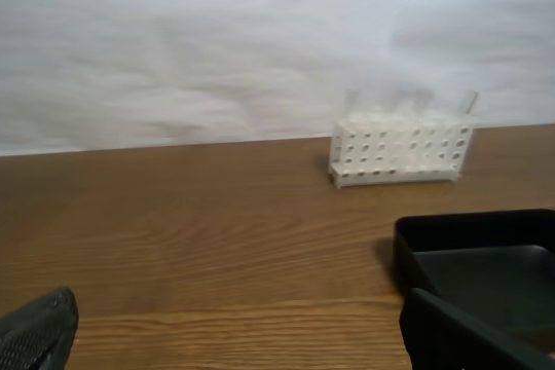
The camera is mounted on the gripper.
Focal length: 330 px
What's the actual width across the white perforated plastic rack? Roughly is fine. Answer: The real width of the white perforated plastic rack is roughly 9 centimetres.
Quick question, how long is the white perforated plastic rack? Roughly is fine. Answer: In the real world, the longest dimension of the white perforated plastic rack is about 19 centimetres.
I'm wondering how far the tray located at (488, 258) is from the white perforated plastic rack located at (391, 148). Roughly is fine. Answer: The distance of the white perforated plastic rack located at (391, 148) from the tray located at (488, 258) is about 17 centimetres.
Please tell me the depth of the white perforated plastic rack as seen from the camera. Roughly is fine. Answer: In camera coordinates, the white perforated plastic rack has a depth of 45 centimetres.
